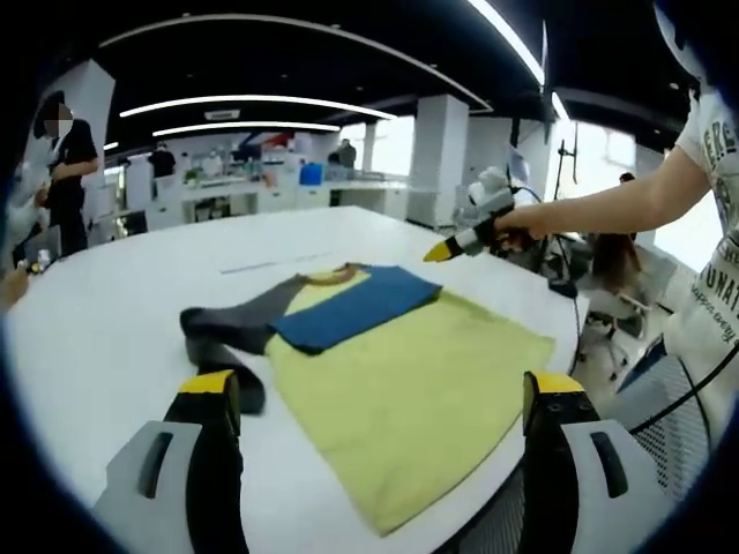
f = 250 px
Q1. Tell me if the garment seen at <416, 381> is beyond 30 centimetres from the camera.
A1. No

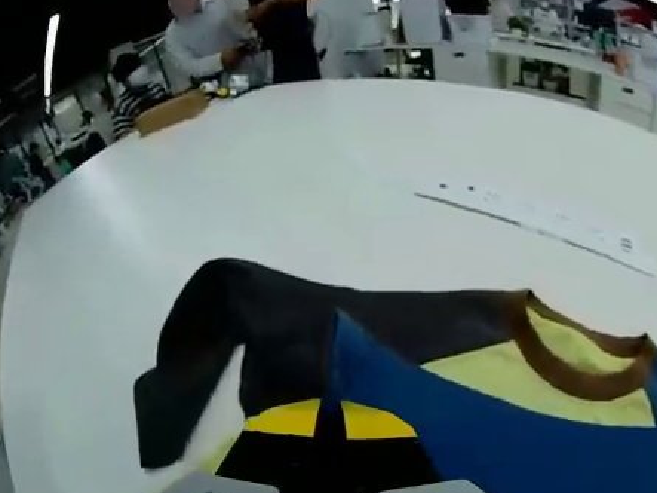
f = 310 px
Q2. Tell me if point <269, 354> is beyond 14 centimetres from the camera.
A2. Yes

